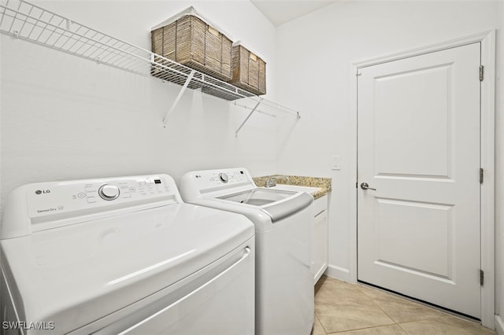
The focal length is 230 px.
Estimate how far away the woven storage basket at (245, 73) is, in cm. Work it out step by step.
Opposite edges: (233, 45), (264, 94)
Actual span ≈ 42.8 cm
Span in pixels = sqrt((264 - 233)^2 + (94 - 45)^2) = 58 px
Depth = focal length * actual span / span in pixels = 230 * 42.8 / 58 = 169.7 cm
